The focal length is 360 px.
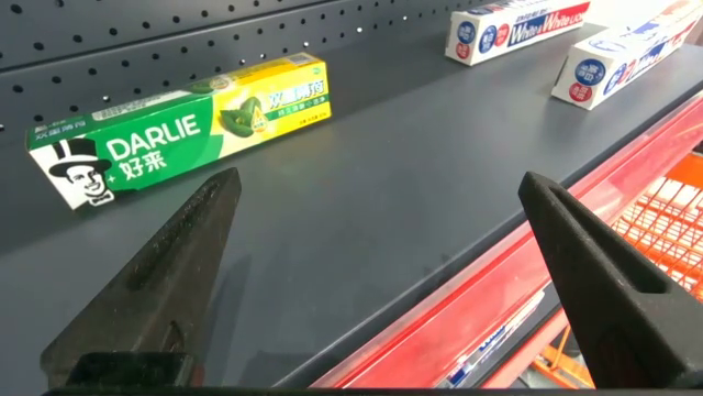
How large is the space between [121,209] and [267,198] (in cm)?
8.5

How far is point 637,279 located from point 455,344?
113 mm

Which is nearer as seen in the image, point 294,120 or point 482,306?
point 482,306

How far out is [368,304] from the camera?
0.544ft

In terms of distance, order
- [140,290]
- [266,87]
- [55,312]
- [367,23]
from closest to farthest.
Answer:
[140,290], [55,312], [266,87], [367,23]

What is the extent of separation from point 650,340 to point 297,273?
0.453 ft

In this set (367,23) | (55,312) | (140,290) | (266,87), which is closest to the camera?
(140,290)

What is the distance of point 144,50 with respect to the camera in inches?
11.32

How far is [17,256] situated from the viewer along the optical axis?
182 mm

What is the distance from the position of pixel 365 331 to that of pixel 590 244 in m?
0.097

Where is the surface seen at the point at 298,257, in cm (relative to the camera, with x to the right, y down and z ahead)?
(-2.6, 2.9, 18.5)

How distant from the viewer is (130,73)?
11.40 inches

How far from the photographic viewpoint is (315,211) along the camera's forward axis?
210 millimetres

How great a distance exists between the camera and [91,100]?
283mm

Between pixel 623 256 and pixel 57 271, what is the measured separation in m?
0.229

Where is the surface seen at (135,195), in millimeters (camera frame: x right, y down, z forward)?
(-131, -4, 222)

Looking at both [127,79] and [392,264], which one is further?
[127,79]

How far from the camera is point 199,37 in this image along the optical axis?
0.308m

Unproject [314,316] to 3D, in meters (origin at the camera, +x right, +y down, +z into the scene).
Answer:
(-0.015, 0.051, 0.161)

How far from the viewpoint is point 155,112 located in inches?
8.34

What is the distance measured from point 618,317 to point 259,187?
18.9cm

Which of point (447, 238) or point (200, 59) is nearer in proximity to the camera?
point (447, 238)

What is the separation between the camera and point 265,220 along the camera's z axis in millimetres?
204
